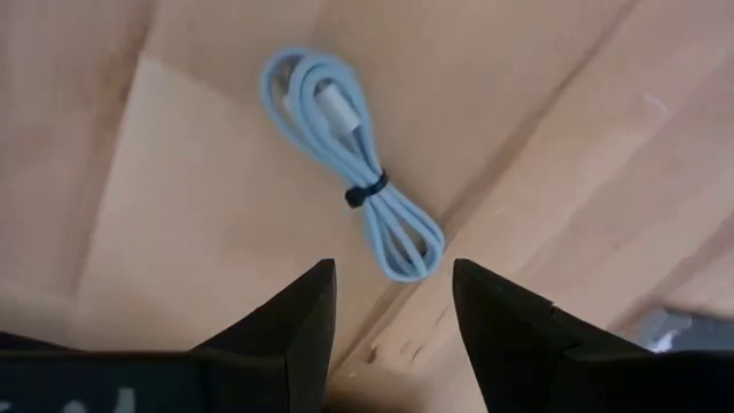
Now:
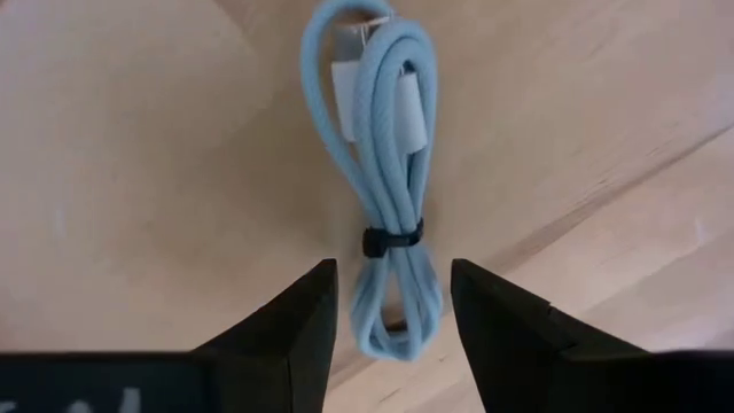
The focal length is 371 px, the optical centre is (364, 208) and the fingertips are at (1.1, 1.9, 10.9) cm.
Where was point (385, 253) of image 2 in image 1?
[364, 201]
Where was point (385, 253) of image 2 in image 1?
[364, 201]
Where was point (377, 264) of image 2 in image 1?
[364, 209]
